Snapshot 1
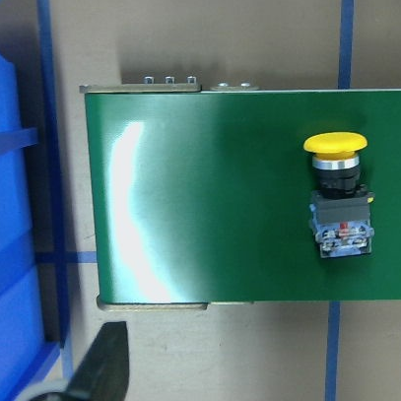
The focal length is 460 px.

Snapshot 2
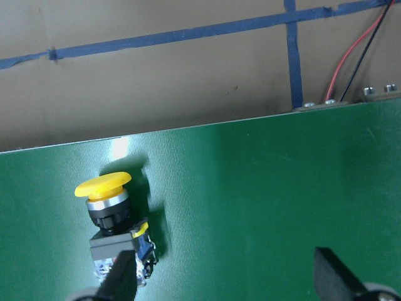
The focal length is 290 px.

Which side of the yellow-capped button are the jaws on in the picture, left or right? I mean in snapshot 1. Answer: left
